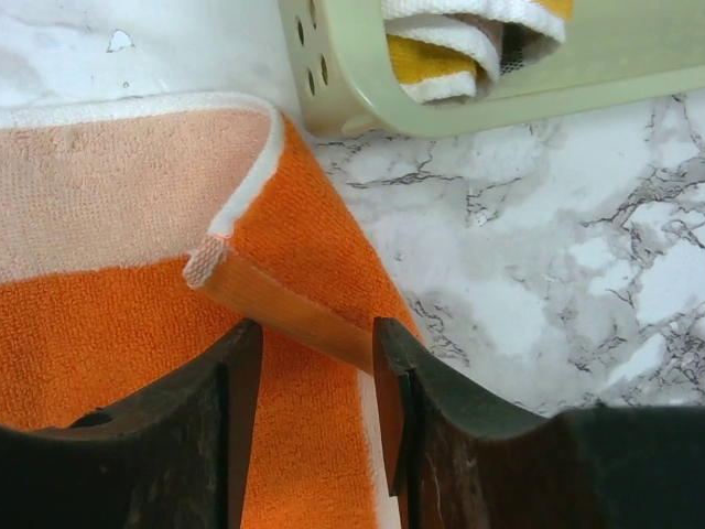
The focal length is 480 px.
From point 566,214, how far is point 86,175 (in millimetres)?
190

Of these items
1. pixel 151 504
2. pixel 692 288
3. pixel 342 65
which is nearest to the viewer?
pixel 151 504

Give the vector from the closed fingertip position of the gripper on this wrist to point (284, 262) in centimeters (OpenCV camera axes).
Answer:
(-1.1, -2.0, 0.0)

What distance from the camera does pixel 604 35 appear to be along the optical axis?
0.662ft

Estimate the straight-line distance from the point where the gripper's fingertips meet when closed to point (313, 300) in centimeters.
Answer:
0.9

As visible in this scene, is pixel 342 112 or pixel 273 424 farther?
pixel 273 424

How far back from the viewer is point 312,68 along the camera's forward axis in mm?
137

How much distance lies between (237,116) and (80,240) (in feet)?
0.209

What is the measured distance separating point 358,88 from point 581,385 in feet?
0.659

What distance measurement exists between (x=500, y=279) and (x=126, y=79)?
0.522 ft

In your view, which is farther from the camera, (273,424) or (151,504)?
(273,424)

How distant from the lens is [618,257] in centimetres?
22.7

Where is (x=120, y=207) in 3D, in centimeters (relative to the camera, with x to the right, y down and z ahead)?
(-7.3, -1.8, 14.9)

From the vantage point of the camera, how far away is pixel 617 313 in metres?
0.232

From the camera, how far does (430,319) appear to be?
19.5 cm

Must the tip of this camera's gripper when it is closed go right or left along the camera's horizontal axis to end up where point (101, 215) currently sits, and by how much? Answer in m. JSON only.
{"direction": "left", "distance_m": 0.068}

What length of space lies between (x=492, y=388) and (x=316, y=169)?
0.126 meters

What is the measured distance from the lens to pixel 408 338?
121mm

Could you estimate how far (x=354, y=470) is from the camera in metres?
0.187

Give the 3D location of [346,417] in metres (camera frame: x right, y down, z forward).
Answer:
(-0.002, 0.059, 0.185)

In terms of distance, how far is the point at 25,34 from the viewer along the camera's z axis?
0.443 ft

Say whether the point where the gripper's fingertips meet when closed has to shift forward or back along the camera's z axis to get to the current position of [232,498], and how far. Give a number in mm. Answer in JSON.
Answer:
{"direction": "back", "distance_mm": 48}

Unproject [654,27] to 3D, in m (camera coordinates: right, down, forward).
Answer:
(0.133, -0.104, 0.211)

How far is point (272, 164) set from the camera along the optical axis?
0.149 meters

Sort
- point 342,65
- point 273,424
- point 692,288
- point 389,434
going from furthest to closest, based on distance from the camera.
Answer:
point 692,288 > point 273,424 > point 389,434 > point 342,65

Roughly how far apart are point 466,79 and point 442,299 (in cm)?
9.3

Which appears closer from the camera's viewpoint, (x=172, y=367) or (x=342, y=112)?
(x=342, y=112)
